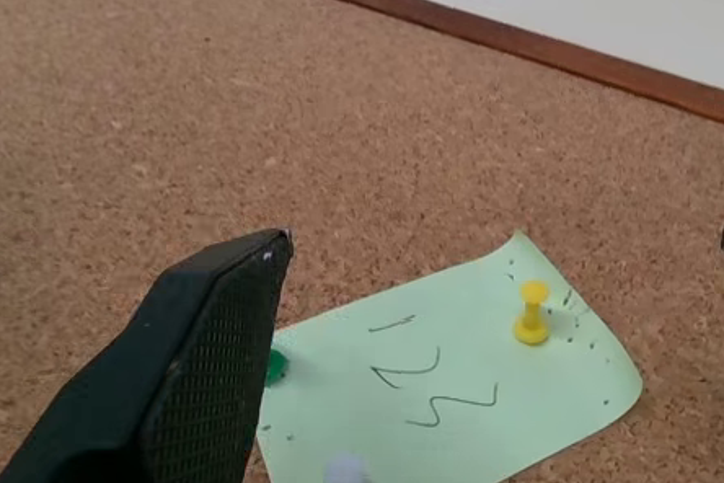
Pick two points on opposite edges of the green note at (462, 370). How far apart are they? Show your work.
Real span: about 7.6 cm
Edges: (265, 468), (590, 308)
Span in the image = sqrt((590 - 265)^2 + (468 - 308)^2) = 362 px
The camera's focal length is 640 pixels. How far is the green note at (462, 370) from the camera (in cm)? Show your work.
Distance = focal length * real span / span in the image = 640 * 7.6 / 362 = 13.4 cm
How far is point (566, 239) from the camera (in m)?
0.166
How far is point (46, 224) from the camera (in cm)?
16.3
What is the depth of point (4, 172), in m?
0.178
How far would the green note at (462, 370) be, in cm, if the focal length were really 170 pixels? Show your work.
Distance = focal length * real span / span in the image = 170 * 7.6 / 362 = 3.6 cm
